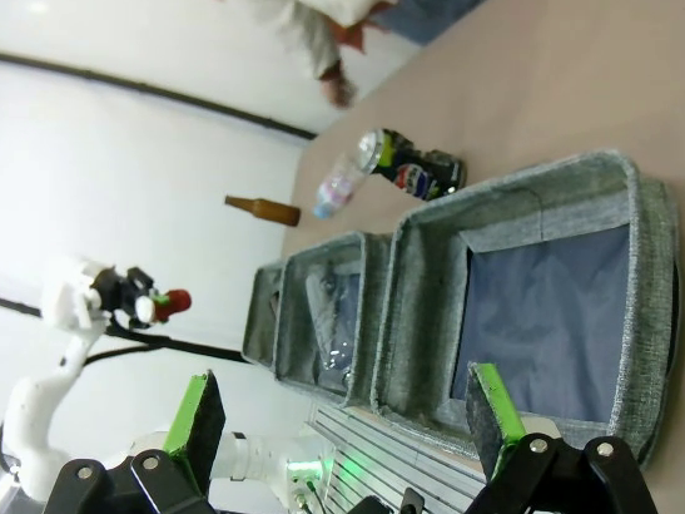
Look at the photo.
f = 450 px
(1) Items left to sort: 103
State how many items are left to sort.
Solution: 103 items
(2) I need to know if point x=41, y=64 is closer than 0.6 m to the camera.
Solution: Nope
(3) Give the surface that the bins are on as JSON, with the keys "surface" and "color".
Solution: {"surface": "tabletop", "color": "brownish tan"}
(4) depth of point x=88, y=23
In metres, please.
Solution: 1.31
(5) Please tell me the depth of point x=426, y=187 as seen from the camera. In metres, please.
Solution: 0.54
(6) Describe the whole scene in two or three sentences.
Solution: Three grey fabric bins stand in a row on a brownish surface, with a dark crushed can, a clear plastic bottle and a brown bottle beside them. Black gripper fingers with green edges reach in from the bottom, and a white robot arm is visible on the left. Part of a person can be seen at the top.
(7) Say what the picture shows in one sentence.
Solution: A robot gripper's view of grey fabric bins on a tabletop, with a can and bottles nearby and another robot arm in the background.
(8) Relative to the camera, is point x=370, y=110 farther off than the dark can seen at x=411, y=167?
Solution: Yep
